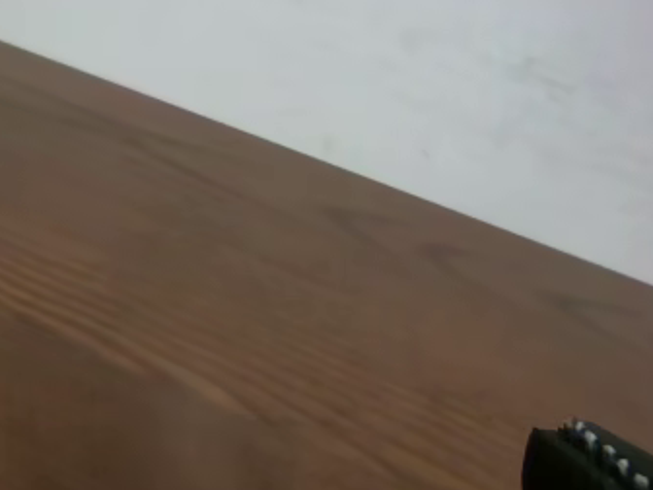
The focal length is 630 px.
Question: Please report the distance between the lens and the surface at column 193, row 35.
Answer: 0.586 m

Question: I'm trying to figure out if the surface at column 638, row 94 or the surface at column 144, row 197 is closer to the camera. Which?
Answer: the surface at column 144, row 197

Question: Which one is closer up, the surface at column 220, row 133 or the surface at column 514, row 306?
Answer: the surface at column 514, row 306

Question: Depth of the surface at column 253, row 366 from the viewer?
Answer: 0.354 m

